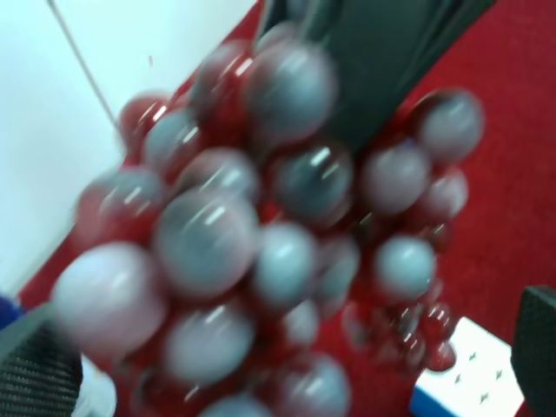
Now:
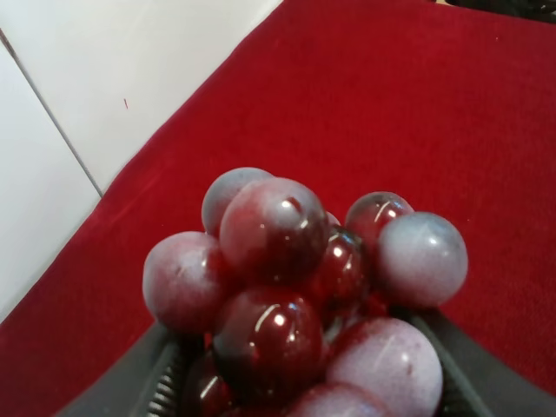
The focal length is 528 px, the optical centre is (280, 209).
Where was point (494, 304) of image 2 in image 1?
[500, 233]
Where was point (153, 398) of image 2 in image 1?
on the gripper
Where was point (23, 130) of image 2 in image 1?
[61, 83]
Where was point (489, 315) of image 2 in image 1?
[495, 243]
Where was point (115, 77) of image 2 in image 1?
[141, 36]
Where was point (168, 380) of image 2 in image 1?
on the gripper
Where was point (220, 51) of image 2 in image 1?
[234, 15]
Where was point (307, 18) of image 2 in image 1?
out of view
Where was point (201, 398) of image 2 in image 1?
on the gripper
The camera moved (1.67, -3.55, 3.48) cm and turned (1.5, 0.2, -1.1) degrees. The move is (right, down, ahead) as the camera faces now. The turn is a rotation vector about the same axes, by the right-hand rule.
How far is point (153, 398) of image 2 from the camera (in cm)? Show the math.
Same point in image 1: it moves with the camera, so can't triangulate
Depth by eye ≈ 7.6 cm
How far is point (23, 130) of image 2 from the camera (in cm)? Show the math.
Same point in image 1: (61, 83)
Lens distortion: small
Corrected for the turn = (61, 83) rotated by (-1.5, -0.2, 1.1) degrees = (62, 93)
Disparity in x = 62 - 23 = 39 px
Pixels from centre = 62 - 280 = -218 px
Depth = (focal length × move right - pixels from centre × move ahead) / disparity = (528 × 1.67 - (-218) × 3.48) / 39 = (881.76 - (-758.64)) / 39 = 1640.4 / 39 = 42.1 cm
